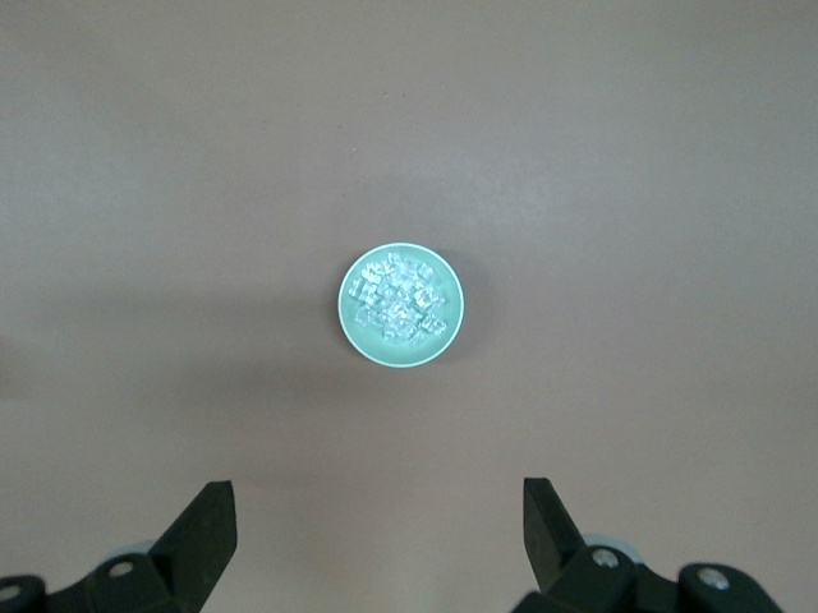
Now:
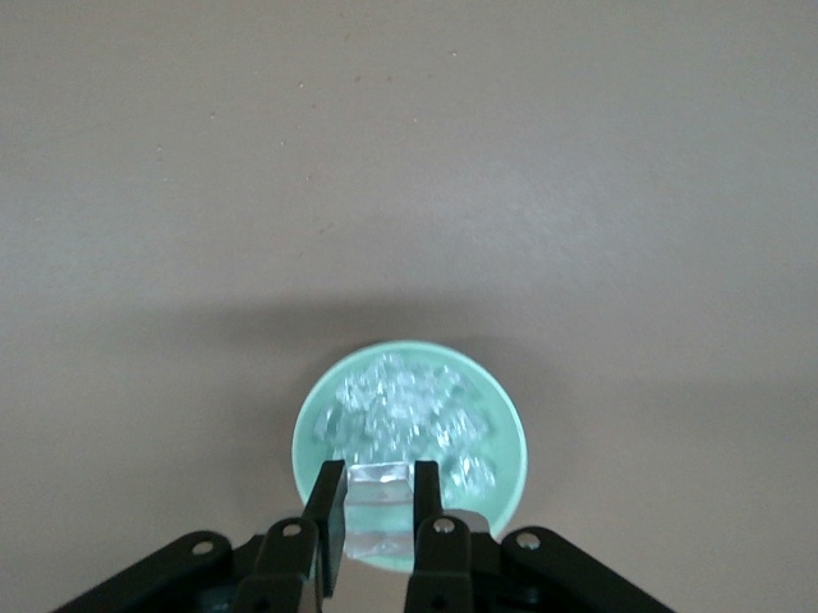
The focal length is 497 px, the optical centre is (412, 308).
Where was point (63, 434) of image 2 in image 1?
[190, 292]
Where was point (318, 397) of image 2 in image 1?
[352, 274]
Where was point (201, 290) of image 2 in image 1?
[284, 210]
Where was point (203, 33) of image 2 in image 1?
[297, 57]
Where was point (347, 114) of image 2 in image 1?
[378, 114]
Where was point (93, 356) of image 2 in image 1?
[214, 245]
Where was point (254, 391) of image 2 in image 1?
[311, 272]
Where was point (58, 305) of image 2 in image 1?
[194, 213]
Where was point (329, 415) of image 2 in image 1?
[357, 284]
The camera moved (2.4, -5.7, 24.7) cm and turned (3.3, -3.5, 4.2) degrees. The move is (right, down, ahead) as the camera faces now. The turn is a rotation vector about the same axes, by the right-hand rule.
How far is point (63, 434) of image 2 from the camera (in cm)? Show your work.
Same point in image 1: (190, 292)
Lens distortion: small
Without the rotation = (190, 292) rotated by (-3.3, 3.5, -4.2) degrees = (226, 335)
Parallax in x = 226 − 63 = 163 px
Pixels from centre = 226 − 412 = -186 px
Depth = (focal length × move right − pixels from centre × move ahead) ÷ parallax = (497 × 2.4 − (-186) × 24.7) ÷ 163 = (1192.8 − (-4594.2)) ÷ 163 = 5787 ÷ 163 = 35.5 cm
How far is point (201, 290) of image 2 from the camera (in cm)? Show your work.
Same point in image 1: (284, 210)
Lens distortion: small
Without the rotation = (284, 210) rotated by (-3.3, 3.5, -4.2) degrees = (311, 249)
Parallax in x = 311 − 201 = 110 px
Pixels from centre = 311 − 412 = -101 px
Depth = (focal length × move right − pixels from centre × move ahead) ÷ parallax = (497 × 2.4 − (-101) × 24.7) ÷ 110 = (1192.8 − (-2494.7)) ÷ 110 = 3687.5 ÷ 110 = 33.5 cm
